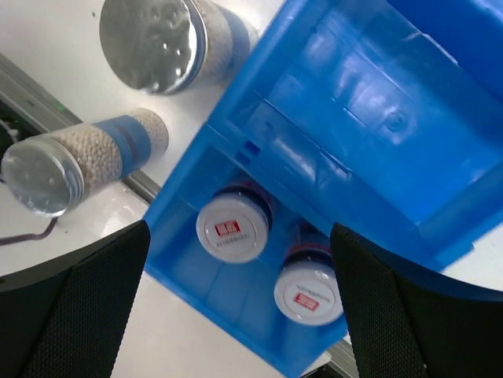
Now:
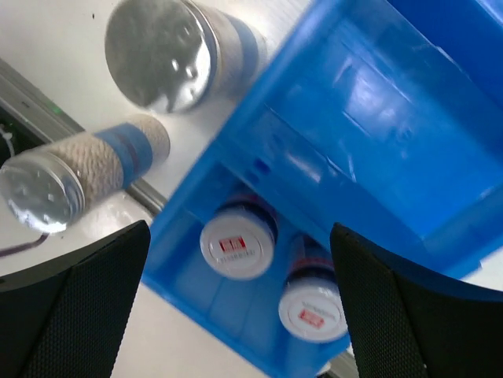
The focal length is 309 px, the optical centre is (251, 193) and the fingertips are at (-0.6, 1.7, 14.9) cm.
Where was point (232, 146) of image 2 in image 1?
[223, 128]
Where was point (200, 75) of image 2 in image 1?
[188, 55]
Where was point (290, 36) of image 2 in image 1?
[274, 20]
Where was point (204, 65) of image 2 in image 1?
[192, 46]
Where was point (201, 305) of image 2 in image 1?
[199, 291]
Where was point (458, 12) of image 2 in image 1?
out of view
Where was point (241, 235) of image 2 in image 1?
[236, 218]
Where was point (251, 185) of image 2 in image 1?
[243, 167]
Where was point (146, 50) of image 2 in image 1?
[138, 34]
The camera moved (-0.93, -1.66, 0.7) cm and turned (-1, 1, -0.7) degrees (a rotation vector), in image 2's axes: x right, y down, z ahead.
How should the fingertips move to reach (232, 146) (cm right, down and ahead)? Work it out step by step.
Match in image 1: (223, 128)
Lens distortion: small
With the camera's turn undone = (223, 128) rotated by (1, -1, 0.7) degrees = (218, 122)
Shift in y = 122 − 146 = -24 px
Pixels from centre = 122 − 193 = -71 px
Depth = (focal length × move down − pixels from centre × move ahead) / shift = (309 × (-1.66) − (-71) × 0.7) / (-24) = (-512.94 − (-49.7)) / (-24) = -463.24 / (-24) = 19.3 cm
Right of the camera = (x − centre x) × depth / focal length = (232 − 251) × 19.3 / 309 = -1.2 cm
Down from the camera = (y − centre y) × depth / focal length = (146 − 193) × 19.3 / 309 = -2.9 cm
Offset = (right, down, depth) − fingertips = (-1.2, -2.9, 19.3) − (-0.6, 1.7, 14.9) = (-0.6, -4.6, 4.4) cm
Is that point where the fingertips would close? no
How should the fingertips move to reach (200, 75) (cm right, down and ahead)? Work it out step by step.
Match in image 1: (188, 55)
Lens distortion: small
With the camera's turn undone = (188, 55) rotated by (1, -1, 0.7) degrees = (184, 47)
Shift in y = 47 − 75 = -28 px
Pixels from centre = 47 − 193 = -146 px
Depth = (focal length × move down − pixels from centre × move ahead) / shift = (309 × (-1.66) − (-146) × 0.7) / (-28) = (-512.94 − (-102.2)) / (-28) = -410.74 / (-28) = 14.7 cm
Right of the camera = (x − centre x) × depth / focal length = (200 − 251) × 14.7 / 309 = -2.4 cm
Down from the camera = (y − centre y) × depth / focal length = (75 − 193) × 14.7 / 309 = -5.6 cm
Offset = (right, down, depth) − fingertips = (-2.4, -5.6, 14.7) − (-0.6, 1.7, 14.9) = (-1.8, -7.3, -0.2) cm
Is that point where the fingertips would close? no
